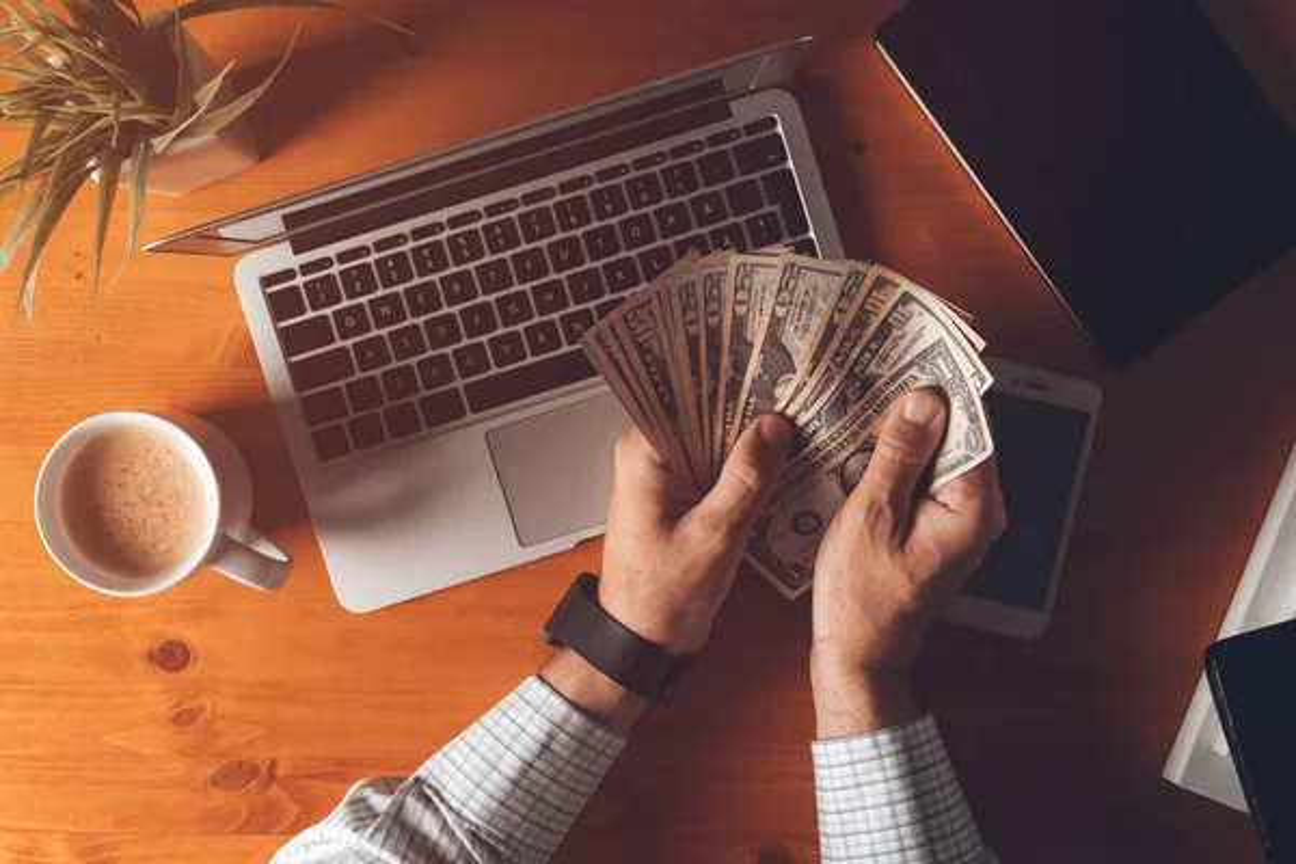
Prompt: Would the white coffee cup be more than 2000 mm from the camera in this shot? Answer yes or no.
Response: no

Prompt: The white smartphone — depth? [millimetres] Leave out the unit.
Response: 781

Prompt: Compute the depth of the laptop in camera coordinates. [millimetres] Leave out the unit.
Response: 783

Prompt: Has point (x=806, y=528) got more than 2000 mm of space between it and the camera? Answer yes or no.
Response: no

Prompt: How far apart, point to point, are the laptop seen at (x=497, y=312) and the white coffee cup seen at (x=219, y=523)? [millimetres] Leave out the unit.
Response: 169

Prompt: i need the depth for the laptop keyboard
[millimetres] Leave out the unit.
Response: 783

